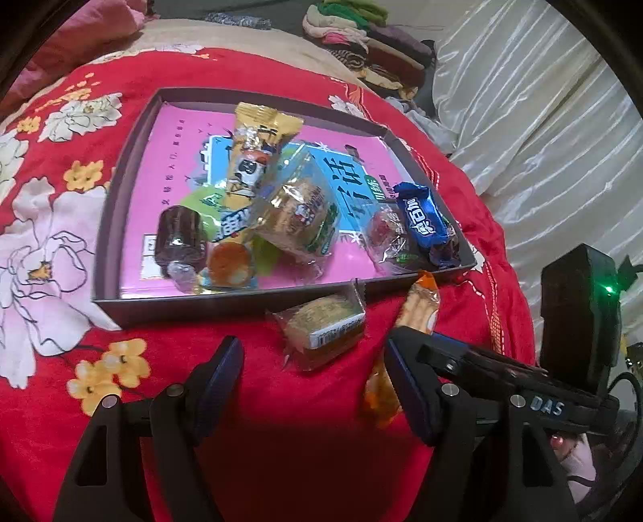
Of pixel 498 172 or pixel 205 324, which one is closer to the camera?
pixel 205 324

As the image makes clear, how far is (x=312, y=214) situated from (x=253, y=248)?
0.035 m

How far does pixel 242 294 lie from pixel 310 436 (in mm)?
83

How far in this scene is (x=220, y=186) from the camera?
0.539ft

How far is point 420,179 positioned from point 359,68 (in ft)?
4.756

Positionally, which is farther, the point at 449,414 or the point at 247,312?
the point at 247,312

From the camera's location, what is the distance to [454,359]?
102 mm

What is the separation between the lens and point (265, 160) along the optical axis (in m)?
0.113

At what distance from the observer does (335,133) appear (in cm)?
27.3

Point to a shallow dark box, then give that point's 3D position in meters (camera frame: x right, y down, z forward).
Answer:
(225, 299), at (-0.040, 0.011, 0.103)

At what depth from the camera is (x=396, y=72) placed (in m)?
1.218

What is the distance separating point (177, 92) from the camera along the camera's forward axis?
169 millimetres

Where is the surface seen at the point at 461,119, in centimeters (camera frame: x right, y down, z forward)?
(99.4, -107.3, 123.6)

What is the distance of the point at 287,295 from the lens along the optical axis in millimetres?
118

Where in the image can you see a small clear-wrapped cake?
[325,327]

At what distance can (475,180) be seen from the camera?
1.167 meters

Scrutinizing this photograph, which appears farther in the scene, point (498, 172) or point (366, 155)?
point (498, 172)

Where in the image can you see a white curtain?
(542, 100)

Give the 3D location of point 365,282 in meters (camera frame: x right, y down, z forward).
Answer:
(0.028, 0.004, 0.139)
